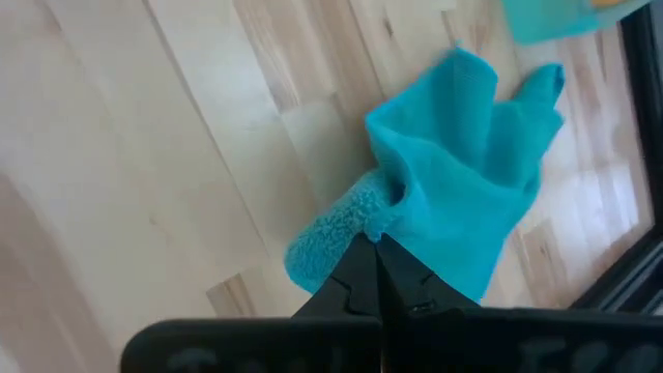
**Question:** Compute the depth of the teal towel at pixel (455, 207) in camera coordinates. (in cm) Leave out the unit.
**Answer:** 23.4

**Question:** Compute the depth of the point at (647, 196) in camera coordinates. (in cm) Leave out the unit.
**Answer:** 40.9

**Question:** Compute the depth of the point at (74, 21) in camera coordinates. (in cm) Leave out the unit.
**Answer:** 16.8

**Question:** Compute the depth of the point at (186, 276) in camera coordinates. (in cm) Leave out the unit.
**Answer:** 19.5

**Question:** Compute the depth of the point at (62, 252) in camera coordinates. (in cm) Leave out the unit.
**Answer:** 17.0

**Question:** Compute the depth of the point at (246, 213) in camera coordinates. (in cm) Leave out the unit.
**Answer:** 20.8

**Question:** How far away from the viewer does the point at (30, 230) sit in cm? Leave out the unit.
**Answer:** 16.4

**Question:** how far between the teal towel at pixel (455, 207) and the point at (62, 252)
(in cm) Leave out the unit.
**Answer:** 23.3

